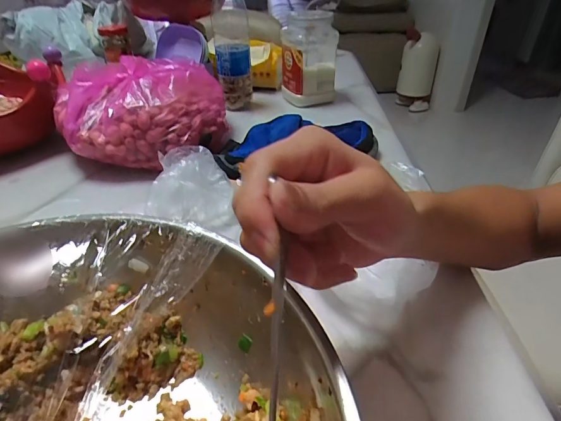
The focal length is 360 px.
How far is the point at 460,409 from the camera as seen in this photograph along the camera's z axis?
240 mm

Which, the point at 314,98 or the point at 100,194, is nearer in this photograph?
the point at 100,194

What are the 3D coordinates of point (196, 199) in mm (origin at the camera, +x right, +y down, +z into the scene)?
(-97, -13, 412)

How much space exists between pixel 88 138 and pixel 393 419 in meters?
0.447

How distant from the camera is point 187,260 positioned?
256 mm

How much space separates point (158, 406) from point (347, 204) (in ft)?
0.632

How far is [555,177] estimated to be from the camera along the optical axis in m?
0.889

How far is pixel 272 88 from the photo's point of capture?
75.8cm

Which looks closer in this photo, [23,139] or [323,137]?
[323,137]

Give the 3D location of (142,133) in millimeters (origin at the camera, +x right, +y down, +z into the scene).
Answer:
(-178, -99, 461)

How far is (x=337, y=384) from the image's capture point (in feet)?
0.560

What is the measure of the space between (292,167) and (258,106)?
550mm

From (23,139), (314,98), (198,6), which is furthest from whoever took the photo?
(198,6)

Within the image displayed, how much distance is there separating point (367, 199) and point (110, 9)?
880 millimetres

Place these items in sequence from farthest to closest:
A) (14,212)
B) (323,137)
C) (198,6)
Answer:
(198,6), (14,212), (323,137)

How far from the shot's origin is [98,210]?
0.433 meters

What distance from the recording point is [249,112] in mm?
658

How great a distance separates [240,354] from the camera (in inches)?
9.73

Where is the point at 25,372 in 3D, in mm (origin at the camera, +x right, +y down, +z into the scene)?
(-162, 103, 228)

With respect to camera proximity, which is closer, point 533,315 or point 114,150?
point 114,150

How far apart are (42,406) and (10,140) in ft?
1.384

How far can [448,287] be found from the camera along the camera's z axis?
0.332 meters

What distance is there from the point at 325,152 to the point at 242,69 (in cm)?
48.9
